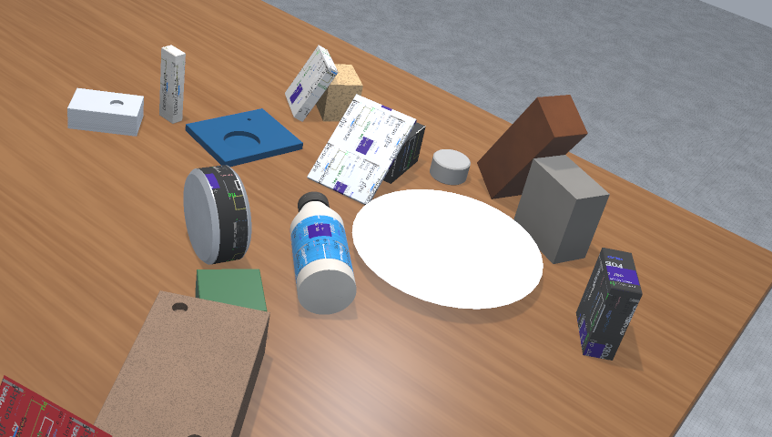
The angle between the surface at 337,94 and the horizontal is 90°.
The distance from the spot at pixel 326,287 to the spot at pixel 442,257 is 6.1in.
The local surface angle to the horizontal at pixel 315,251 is 25°.
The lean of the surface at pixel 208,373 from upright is 90°.
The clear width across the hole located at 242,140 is 1.6in.
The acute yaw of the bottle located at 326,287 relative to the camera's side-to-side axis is 81°.
